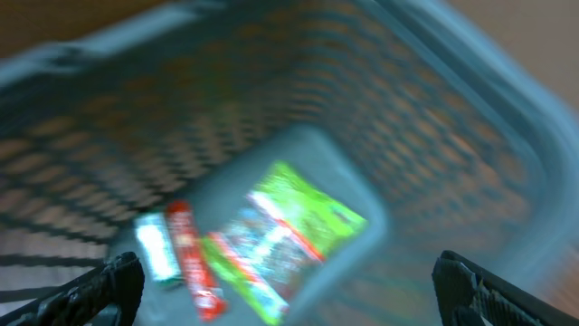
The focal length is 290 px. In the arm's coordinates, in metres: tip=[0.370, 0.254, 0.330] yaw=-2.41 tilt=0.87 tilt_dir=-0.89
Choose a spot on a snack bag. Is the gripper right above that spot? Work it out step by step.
Snack bag: pixel (292, 225)
Where the gripper would land: (273, 285)
Error right in the image ≈ 0.023 m
Error up in the image ≈ 0.076 m
Image right, in the arm's axes = (cos(yaw), sin(yaw)) = (cos(-2.41), sin(-2.41)) = (-0.744, -0.668)
Image up, in the arm's axes = (-sin(yaw), cos(yaw)) = (0.668, -0.744)
Move = error right × image right + error up × image up = 0.023 × (-0.744, -0.668) + 0.076 × (0.668, -0.744) = (0.034, -0.072) m
Target = tip + move = (0.370, 0.254) + (0.034, -0.072) = (0.404, 0.182) m
Length of the move = √(0.034² + (-0.072)²) = 0.080 m
Lined up (within 0.02 m)? 0.080 ≥ 0.02, so no
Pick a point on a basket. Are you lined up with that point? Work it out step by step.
Basket: pixel (137, 105)
Where the gripper would land: (273, 285)
Error right in the image ≈ -0.130 m
Error up in the image ≈ 0.143 m
Image right, in the arm's axes = (cos(yaw), sin(yaw)) = (cos(-2.41), sin(-2.41)) = (-0.744, -0.668)
Image up, in the arm's axes = (-sin(yaw), cos(yaw)) = (0.668, -0.744)
Move = error right × image right + error up × image up = -0.130 × (-0.744, -0.668) + 0.143 × (0.668, -0.744) = (0.192, -0.020) m
Target = tip + move = (0.370, 0.254) + (0.192, -0.020) = (0.562, 0.234) m
Length of the move = √(0.192² + (-0.020)²) = 0.193 m
Lined up (within 0.02 m)? 0.193 ≥ 0.02, so no
